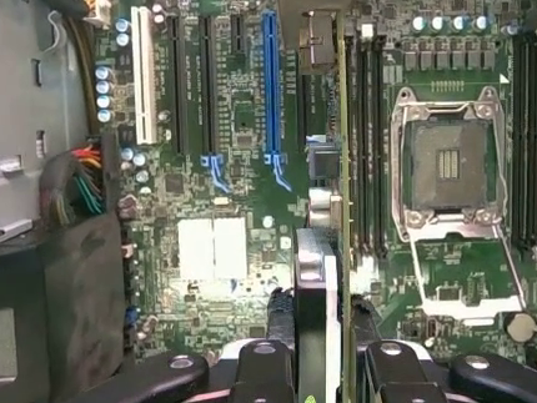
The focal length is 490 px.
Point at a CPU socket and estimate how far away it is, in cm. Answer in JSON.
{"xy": [447, 142], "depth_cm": 32.5}
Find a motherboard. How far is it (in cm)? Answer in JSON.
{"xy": [458, 79], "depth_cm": 32.4}
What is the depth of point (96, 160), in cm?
29.8
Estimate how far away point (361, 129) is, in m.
0.322
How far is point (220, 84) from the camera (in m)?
0.322
